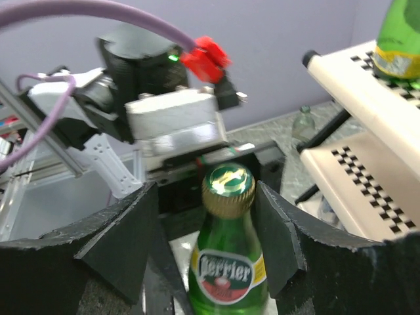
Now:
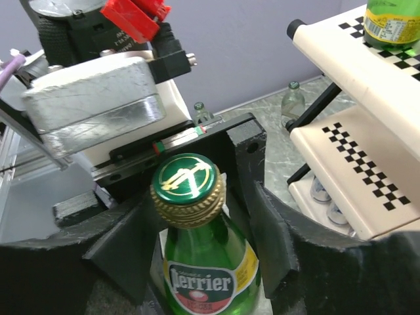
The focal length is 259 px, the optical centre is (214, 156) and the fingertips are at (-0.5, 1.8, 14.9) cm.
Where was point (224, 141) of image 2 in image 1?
[252, 160]
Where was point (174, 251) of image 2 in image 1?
[207, 241]
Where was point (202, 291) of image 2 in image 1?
[226, 279]
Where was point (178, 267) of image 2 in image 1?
[209, 255]
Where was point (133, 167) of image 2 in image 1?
[179, 174]
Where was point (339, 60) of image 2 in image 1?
[350, 89]
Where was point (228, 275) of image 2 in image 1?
[248, 266]
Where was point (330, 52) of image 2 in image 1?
[342, 82]
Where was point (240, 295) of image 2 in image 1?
[255, 289]
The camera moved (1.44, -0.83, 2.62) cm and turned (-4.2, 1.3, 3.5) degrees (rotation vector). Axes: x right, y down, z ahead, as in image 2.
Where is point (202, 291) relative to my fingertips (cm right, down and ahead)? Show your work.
Same point in image 1: (226, 279)
Lens distortion: small
Corrected for the turn = (226, 279) rotated by (4.2, -1.3, -3.5) degrees = (227, 256)
Disparity in y = 256 - 291 = -35 px
Pixels from centre = 256 - 156 = 100 px
Depth = (focal length * move down - pixels from centre * move ahead) / disparity = (259 * (-0.83) - 100 * 2.62) / (-35) = (-214.97 - 262) / (-35) = -476.97 / (-35) = 13.6 cm
Right of the camera = (x - centre x) * depth / focal length = (202 - 214) * 13.6 / 259 = -0.6 cm
Down from the camera = (y - centre y) * depth / focal length = (291 - 156) * 13.6 / 259 = 7.1 cm
From the fingertips = (right, down, depth) - fingertips = (-0.6, 7.1, 13.6) - (-0.5, 1.8, 14.9) = (-0.1, 5.3, -1.3) cm
Between the fingers? no
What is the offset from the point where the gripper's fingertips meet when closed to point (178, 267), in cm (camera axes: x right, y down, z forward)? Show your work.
Same point in image 1: (209, 255)
Lens distortion: small
Corrected for the turn = (209, 255) rotated by (4.2, -1.3, -3.5) degrees = (209, 234)
Disparity in y = 234 - 267 = -33 px
Pixels from centre = 234 - 156 = 78 px
Depth = (focal length * move down - pixels from centre * move ahead) / disparity = (259 * (-0.83) - 78 * 2.62) / (-33) = (-214.97 - 204.36) / (-33) = -419.33 / (-33) = 12.7 cm
Right of the camera = (x - centre x) * depth / focal length = (178 - 214) * 12.7 / 259 = -1.8 cm
Down from the camera = (y - centre y) * depth / focal length = (267 - 156) * 12.7 / 259 = 5.4 cm
From the fingertips = (right, down, depth) - fingertips = (-1.8, 5.4, 12.7) - (-0.5, 1.8, 14.9) = (-1.3, 3.6, -2.2) cm
Between the fingers? maybe
